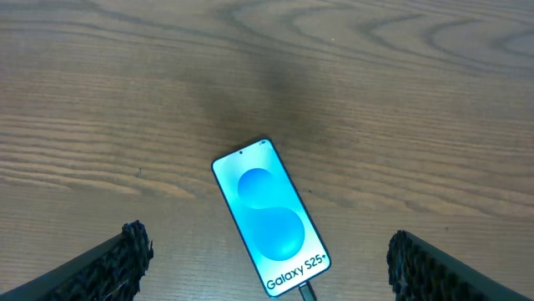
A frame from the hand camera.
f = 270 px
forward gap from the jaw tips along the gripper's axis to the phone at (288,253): 0.135m
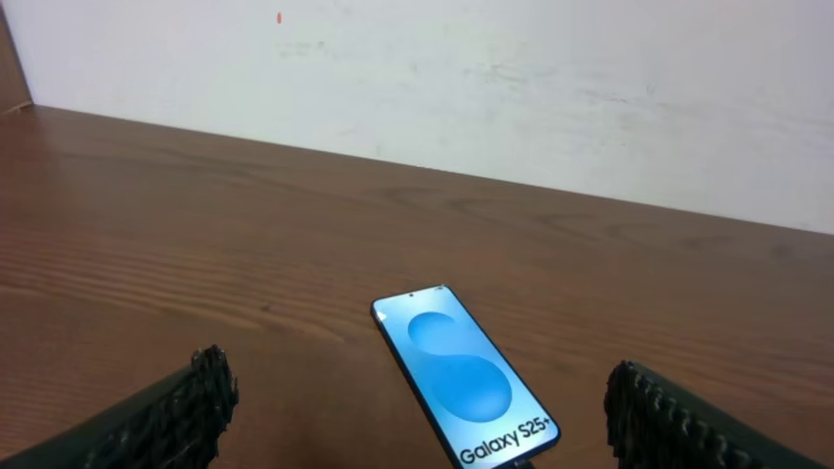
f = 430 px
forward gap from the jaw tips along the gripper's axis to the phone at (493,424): 0.117m
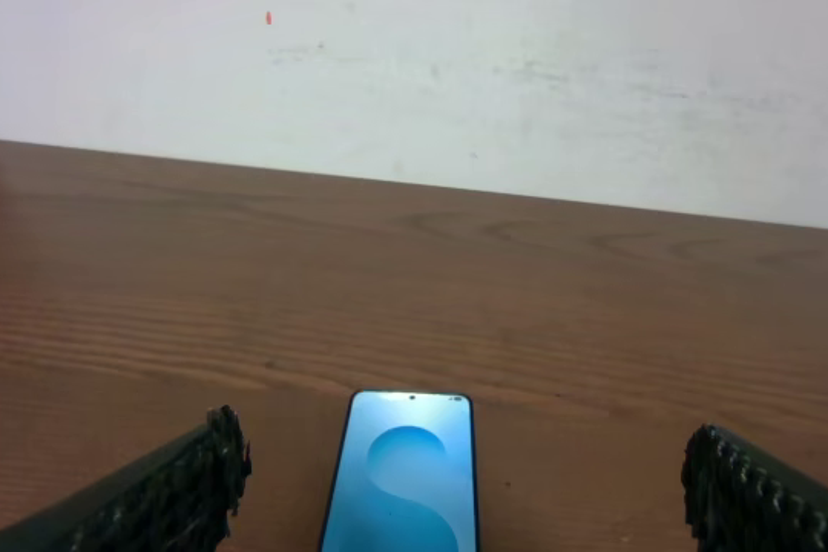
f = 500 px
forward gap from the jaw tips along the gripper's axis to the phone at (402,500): 0.104m
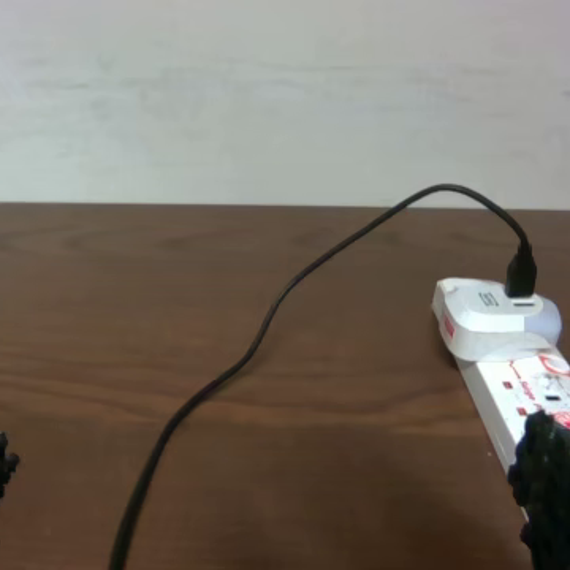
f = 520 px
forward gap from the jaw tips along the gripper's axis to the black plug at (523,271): 0.232m
